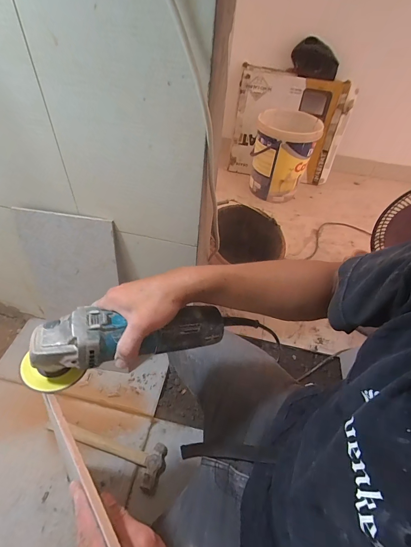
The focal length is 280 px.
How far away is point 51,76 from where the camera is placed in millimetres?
395

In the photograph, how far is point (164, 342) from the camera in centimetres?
36.8

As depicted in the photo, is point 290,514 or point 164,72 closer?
point 290,514

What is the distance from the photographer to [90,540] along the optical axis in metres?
0.28

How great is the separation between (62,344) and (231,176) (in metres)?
1.60

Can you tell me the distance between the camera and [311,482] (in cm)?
29.4

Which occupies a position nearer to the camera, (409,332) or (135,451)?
(409,332)

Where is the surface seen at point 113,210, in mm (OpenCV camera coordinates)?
(-177, -122, 543)

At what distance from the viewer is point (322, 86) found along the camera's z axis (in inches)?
54.20

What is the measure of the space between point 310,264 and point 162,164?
0.28 meters

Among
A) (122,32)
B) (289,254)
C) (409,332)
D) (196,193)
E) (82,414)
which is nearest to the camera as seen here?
(409,332)

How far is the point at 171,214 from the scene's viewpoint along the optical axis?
0.52 metres

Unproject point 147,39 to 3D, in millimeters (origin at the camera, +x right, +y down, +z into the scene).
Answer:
(-69, -282, 338)

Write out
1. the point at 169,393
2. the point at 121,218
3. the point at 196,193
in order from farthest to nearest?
the point at 169,393 > the point at 121,218 > the point at 196,193

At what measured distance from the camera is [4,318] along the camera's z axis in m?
0.98

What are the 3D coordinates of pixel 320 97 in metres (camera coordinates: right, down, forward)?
(0.566, -0.872, 1.390)

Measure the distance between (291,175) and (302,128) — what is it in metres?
0.30

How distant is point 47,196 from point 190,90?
0.36m

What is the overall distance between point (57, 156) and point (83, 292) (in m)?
0.31

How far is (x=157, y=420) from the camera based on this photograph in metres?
0.77

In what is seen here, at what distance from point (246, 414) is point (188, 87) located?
545 mm

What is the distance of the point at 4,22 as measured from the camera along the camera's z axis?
36.5 centimetres

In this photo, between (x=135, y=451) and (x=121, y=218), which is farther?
(x=135, y=451)
